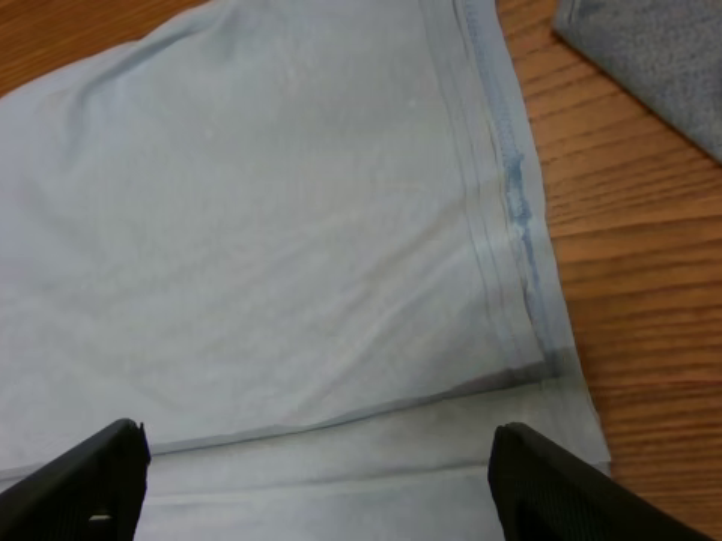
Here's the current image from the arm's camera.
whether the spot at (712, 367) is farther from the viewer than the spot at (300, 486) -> no
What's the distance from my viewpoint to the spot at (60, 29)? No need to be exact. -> 0.29 meters
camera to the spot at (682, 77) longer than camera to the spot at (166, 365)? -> no
